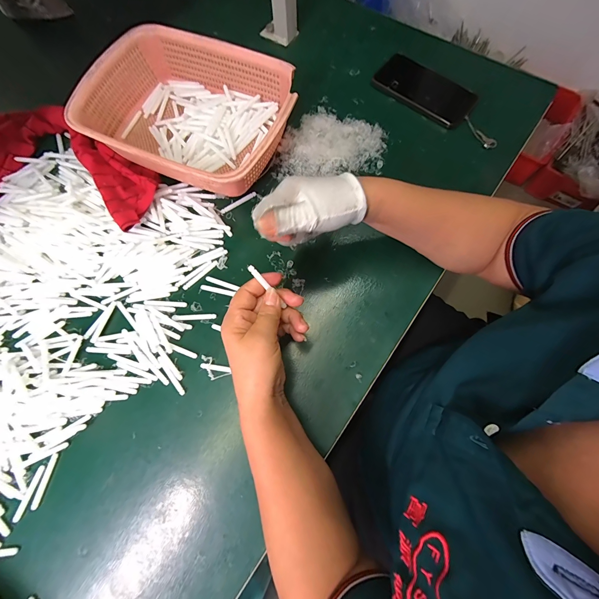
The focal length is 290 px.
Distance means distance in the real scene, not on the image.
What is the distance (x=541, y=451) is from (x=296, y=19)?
2.218 ft

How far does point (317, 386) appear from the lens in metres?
0.356

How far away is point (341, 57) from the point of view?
50.1 centimetres

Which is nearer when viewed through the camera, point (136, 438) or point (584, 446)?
point (584, 446)

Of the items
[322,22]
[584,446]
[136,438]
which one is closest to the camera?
[584,446]

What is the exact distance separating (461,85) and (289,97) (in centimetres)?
29.4

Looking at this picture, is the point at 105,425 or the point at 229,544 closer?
the point at 229,544

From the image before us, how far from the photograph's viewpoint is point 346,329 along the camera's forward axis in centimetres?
37.9

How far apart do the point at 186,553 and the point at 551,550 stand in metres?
0.348

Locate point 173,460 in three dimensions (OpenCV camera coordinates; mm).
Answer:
(-151, 192, 345)

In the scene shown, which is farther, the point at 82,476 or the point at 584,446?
the point at 82,476

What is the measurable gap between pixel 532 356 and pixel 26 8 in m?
0.935

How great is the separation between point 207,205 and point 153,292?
0.149m

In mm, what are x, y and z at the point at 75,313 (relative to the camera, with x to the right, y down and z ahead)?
(-308, 19, 399)

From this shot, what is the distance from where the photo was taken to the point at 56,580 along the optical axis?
1.041 feet

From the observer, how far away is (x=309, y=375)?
1.190 ft

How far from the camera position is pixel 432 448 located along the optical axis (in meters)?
0.241

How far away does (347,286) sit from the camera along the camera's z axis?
39.4cm

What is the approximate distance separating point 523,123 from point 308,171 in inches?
13.82

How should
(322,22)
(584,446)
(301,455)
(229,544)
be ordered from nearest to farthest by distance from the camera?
(584,446) < (301,455) < (229,544) < (322,22)

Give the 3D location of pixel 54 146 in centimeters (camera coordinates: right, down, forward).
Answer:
(-39.7, -24.7, 46.9)

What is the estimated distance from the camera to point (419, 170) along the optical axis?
471mm

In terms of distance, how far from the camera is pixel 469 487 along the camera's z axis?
19.7 cm
